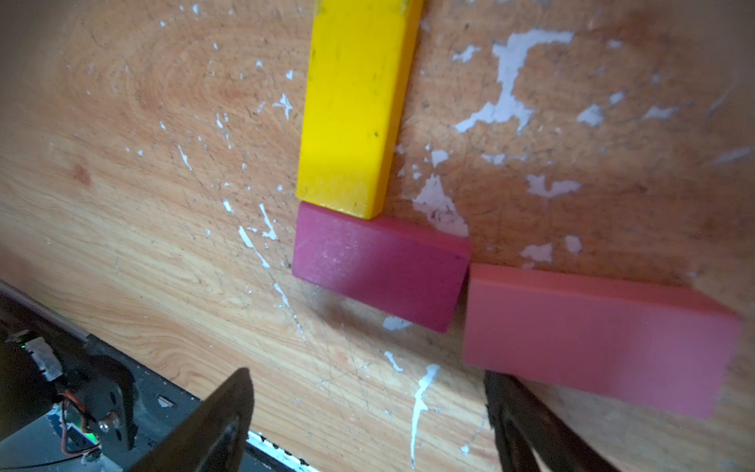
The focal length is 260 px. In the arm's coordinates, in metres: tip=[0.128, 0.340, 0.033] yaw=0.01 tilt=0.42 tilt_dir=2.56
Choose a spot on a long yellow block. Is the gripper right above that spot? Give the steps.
Long yellow block: pixel (355, 102)
Where the gripper would land: (387, 347)
Gap right in the image ≈ -0.007 m
Gap up in the image ≈ 0.088 m
Image right, in the arm's axes = (cos(yaw), sin(yaw)) = (cos(0.01), sin(0.01)) = (1.000, 0.010)
Image up, in the arm's axes = (-sin(yaw), cos(yaw)) = (-0.010, 1.000)
Move = gap right × image right + gap up × image up = -0.007 × (1.000, 0.010) + 0.088 × (-0.010, 1.000) = (-0.008, 0.088) m
New position = tip + move = (0.128, 0.340) + (-0.008, 0.088) = (0.120, 0.428) m
Distance to move = √((-0.008)² + 0.088²) = 0.088 m
Lined up (within 0.02 m)? 0.088 ≥ 0.02, so no
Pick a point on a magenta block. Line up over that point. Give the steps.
Magenta block: pixel (379, 269)
Where the gripper would land: (387, 347)
Gap right in the image ≈ 0.001 m
Gap up in the image ≈ 0.039 m
Image right, in the arm's axes = (cos(yaw), sin(yaw)) = (cos(0.01), sin(0.01)) = (1.000, 0.010)
Image up, in the arm's axes = (-sin(yaw), cos(yaw)) = (-0.010, 1.000)
Move = gap right × image right + gap up × image up = 0.001 × (1.000, 0.010) + 0.039 × (-0.010, 1.000) = (0.001, 0.039) m
New position = tip + move = (0.128, 0.340) + (0.001, 0.039) = (0.129, 0.379) m
Distance to move = √(0.001² + 0.039²) = 0.039 m
Lined up to begin with (within 0.02 m)? 0.039 ≥ 0.02, so no
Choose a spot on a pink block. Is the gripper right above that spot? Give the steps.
Pink block: pixel (593, 339)
Where the gripper would land: (387, 347)
Gap right in the image ≈ 0.063 m
Gap up in the image ≈ 0.026 m
Image right, in the arm's axes = (cos(yaw), sin(yaw)) = (cos(0.01), sin(0.01)) = (1.000, 0.010)
Image up, in the arm's axes = (-sin(yaw), cos(yaw)) = (-0.010, 1.000)
Move = gap right × image right + gap up × image up = 0.063 × (1.000, 0.010) + 0.026 × (-0.010, 1.000) = (0.063, 0.027) m
New position = tip + move = (0.128, 0.340) + (0.063, 0.027) = (0.191, 0.367) m
Distance to move = √(0.063² + 0.027²) = 0.069 m
Lined up (within 0.02 m)? 0.069 ≥ 0.02, so no
